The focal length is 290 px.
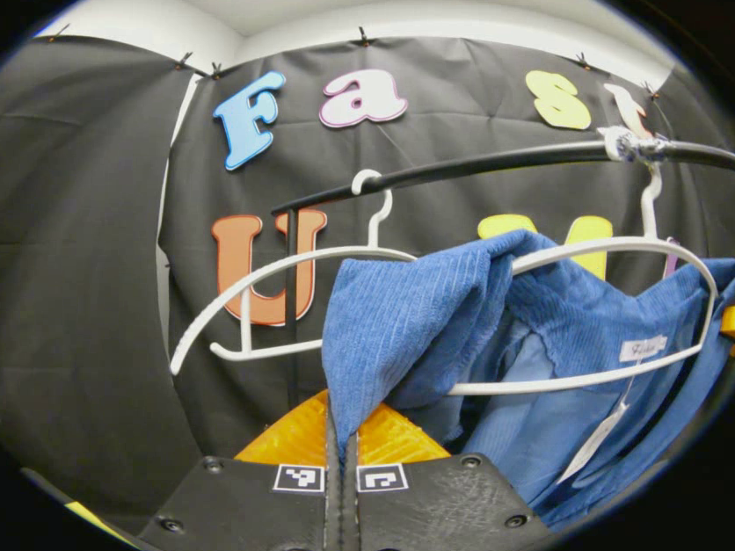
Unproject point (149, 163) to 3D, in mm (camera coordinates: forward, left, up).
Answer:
(535, 591, 349)

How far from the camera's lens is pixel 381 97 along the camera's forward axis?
1.830ft

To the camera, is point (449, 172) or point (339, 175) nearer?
point (449, 172)

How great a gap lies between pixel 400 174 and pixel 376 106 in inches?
18.87

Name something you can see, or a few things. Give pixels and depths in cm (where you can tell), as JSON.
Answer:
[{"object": "blue corduroy jacket", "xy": [414, 323], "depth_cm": 11.2}, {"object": "black rail", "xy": [484, 161], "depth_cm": 18.2}, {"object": "white hanger", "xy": [616, 248]}, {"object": "paper tag", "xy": [594, 441]}]

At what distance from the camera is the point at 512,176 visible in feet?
1.67

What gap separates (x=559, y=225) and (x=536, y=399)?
492 millimetres

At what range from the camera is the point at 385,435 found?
0.304 ft

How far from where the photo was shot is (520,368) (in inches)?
6.00

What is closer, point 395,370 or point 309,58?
point 395,370

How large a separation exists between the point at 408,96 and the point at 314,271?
534 millimetres

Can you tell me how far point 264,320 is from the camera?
1.956 feet

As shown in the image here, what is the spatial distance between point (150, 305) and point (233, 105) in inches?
26.82

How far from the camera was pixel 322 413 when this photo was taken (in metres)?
0.11

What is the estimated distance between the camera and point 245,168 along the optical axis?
614 mm

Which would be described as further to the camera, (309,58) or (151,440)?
(309,58)

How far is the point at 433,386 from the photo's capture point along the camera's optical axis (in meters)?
0.14

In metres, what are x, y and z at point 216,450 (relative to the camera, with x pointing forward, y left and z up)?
(0.585, 0.425, -0.596)
